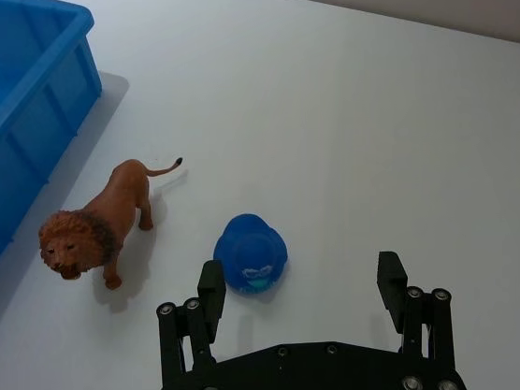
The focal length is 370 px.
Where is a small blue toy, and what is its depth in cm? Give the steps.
Pixel: (251, 251)
Opposite edges: (223, 233), (277, 279)
Apparent size = √((277 − 223)² + (279 − 233)²) = 71 px
Actual size ≈ 4.5 cm
Depth = focal length × actual size / apparent size = 370 × 4.5 / 71 = 23.5 cm
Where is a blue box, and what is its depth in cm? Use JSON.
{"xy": [45, 75], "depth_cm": 23.6}
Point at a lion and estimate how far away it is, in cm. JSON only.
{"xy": [80, 239], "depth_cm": 17.9}
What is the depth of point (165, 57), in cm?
36.6
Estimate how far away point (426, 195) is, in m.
0.306
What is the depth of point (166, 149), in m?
0.299
